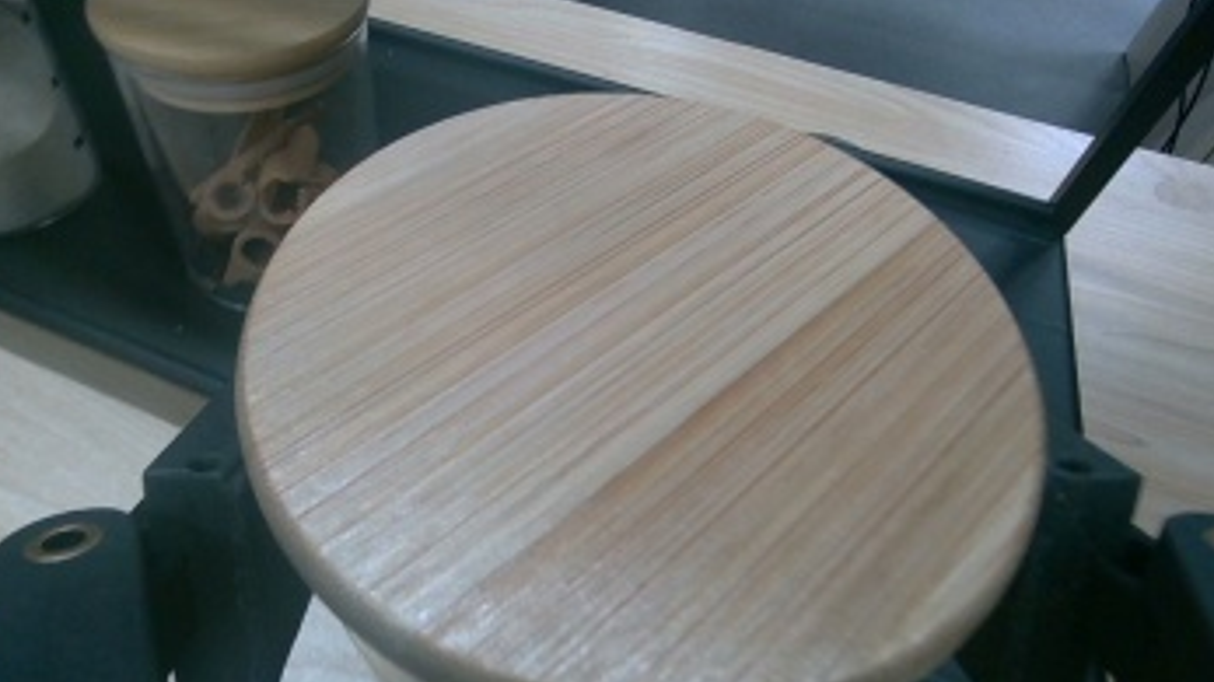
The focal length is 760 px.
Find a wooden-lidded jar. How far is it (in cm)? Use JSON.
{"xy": [641, 414], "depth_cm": 7.0}
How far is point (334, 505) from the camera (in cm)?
6.4
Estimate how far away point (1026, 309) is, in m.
0.243
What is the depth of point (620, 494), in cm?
6.5
